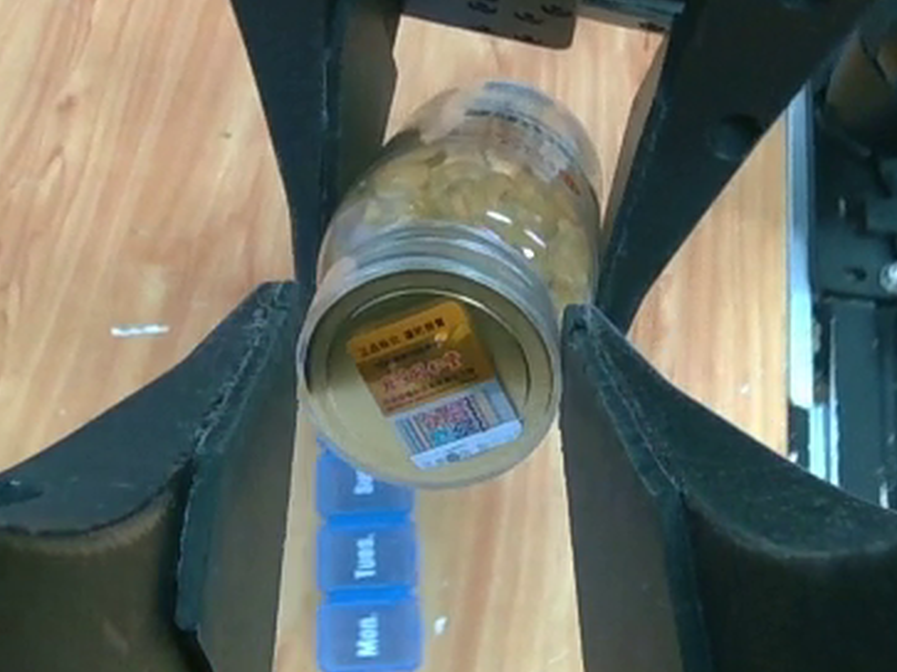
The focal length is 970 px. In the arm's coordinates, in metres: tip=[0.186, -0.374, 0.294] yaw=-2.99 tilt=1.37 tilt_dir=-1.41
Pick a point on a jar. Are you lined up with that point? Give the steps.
Jar: at (460, 248)
Going straight down, the gripper lands at: (445, 314)
Gap right in the picture ≈ 0.003 m
Gap up in the picture ≈ 0.006 m
Picture right, in the arm's axes = (cos(yaw), sin(yaw)) = (cos(-2.99), sin(-2.99)) = (-0.989, -0.151)
Picture up, in the arm's axes = (-sin(yaw), cos(yaw)) = (0.151, -0.989)
Move = gap right × picture right + gap up × picture up = 0.003 × (-0.989, -0.151) + 0.006 × (0.151, -0.989) = (-0.002, -0.006) m
New position = tip + move = (0.186, -0.374) + (-0.002, -0.006) = (0.184, -0.380) m
Distance to move = √((-0.002)² + (-0.006)²) = 0.006 m
Lined up (within 0.02 m)? 0.006 < 0.02, so yes
